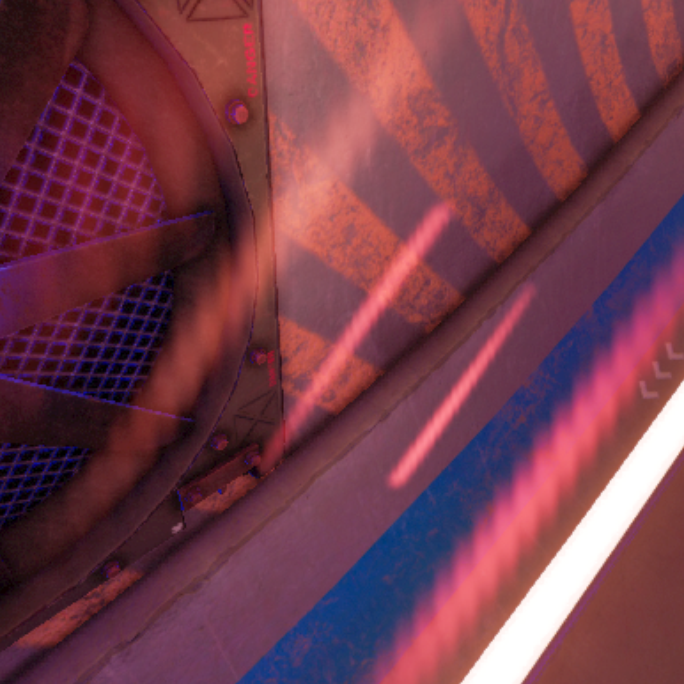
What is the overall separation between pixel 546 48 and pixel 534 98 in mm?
649

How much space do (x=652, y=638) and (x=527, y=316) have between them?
539 centimetres

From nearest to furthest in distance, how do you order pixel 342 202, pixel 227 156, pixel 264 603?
pixel 227 156, pixel 342 202, pixel 264 603

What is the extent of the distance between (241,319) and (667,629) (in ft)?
26.5

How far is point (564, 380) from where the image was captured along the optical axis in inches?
385

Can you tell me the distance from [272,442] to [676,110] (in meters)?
9.73

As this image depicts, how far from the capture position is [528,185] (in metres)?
9.04

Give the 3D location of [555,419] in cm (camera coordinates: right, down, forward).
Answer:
(382, 138, 961)

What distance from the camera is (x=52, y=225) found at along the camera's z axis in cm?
409

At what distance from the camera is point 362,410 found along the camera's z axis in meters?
7.84

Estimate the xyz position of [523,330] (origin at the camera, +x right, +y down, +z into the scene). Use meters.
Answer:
(3.04, -0.18, 9.09)

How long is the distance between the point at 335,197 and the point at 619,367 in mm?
6750

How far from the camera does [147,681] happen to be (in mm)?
6354

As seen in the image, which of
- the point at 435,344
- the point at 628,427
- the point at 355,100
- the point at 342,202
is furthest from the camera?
the point at 628,427

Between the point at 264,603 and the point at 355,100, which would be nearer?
the point at 355,100

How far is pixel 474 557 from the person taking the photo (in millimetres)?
8619

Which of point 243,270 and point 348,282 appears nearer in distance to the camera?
point 243,270

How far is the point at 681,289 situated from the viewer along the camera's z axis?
35.1 ft

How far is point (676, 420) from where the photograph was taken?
10.3 metres

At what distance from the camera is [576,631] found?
323 inches

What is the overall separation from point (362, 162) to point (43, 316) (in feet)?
12.5

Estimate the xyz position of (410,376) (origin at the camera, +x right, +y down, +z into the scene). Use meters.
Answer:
(1.02, 0.51, 8.09)
